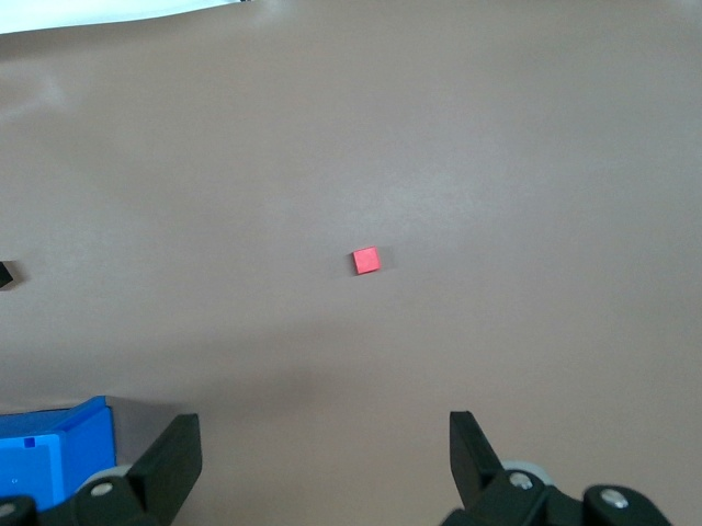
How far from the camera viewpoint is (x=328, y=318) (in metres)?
0.672

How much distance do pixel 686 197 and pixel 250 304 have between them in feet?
2.326

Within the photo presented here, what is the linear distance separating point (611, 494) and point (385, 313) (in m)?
0.576

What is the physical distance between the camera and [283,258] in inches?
26.35

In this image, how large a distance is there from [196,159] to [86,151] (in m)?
0.177

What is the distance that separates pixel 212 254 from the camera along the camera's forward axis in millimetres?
669

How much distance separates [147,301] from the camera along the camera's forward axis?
2.204 feet

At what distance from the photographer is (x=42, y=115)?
663 mm

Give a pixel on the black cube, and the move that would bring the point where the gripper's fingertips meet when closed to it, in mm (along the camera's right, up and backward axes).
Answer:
(6,274), offset (-540, 44, -501)

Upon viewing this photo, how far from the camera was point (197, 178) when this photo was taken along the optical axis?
2.183 feet

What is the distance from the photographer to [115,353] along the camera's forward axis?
674 mm

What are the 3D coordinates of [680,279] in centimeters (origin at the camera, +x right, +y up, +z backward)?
(52.0, -2.4, -66.9)

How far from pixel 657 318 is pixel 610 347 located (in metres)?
0.089

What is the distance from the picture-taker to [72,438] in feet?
1.851

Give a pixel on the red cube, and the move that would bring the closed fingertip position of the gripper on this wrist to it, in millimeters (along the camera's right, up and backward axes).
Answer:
(365,260), offset (29, 67, -494)

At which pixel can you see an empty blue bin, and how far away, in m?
(55,449), 0.519 m

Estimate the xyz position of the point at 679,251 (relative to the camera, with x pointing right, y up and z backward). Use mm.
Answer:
(517, 21, -667)
